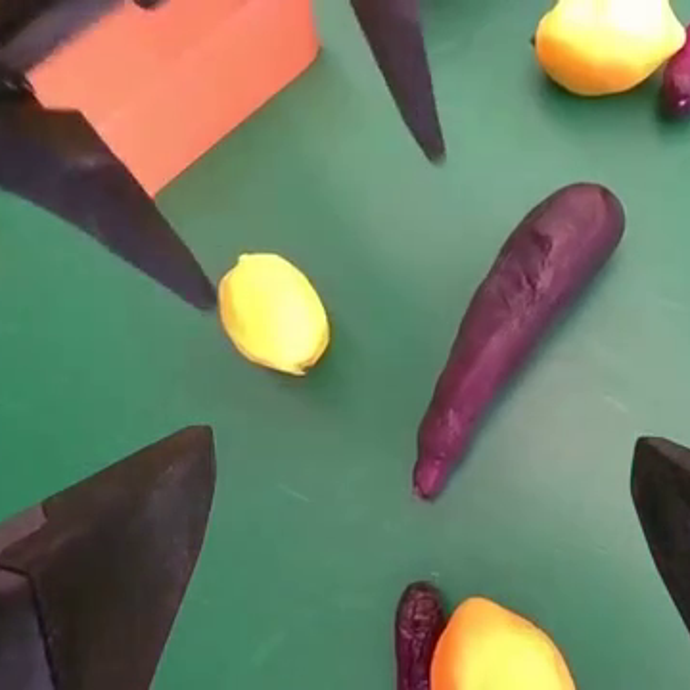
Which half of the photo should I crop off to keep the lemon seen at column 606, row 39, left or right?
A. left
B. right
A
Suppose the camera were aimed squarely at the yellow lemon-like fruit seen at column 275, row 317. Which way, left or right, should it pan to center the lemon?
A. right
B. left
A
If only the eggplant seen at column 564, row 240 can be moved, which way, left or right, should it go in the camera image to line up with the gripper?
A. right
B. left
B
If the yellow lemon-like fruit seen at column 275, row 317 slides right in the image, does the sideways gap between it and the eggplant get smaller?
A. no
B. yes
B
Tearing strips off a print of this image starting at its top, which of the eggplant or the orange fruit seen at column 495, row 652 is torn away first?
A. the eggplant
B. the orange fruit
A
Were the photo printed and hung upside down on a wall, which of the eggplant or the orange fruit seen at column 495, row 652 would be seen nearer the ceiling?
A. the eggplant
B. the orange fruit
B
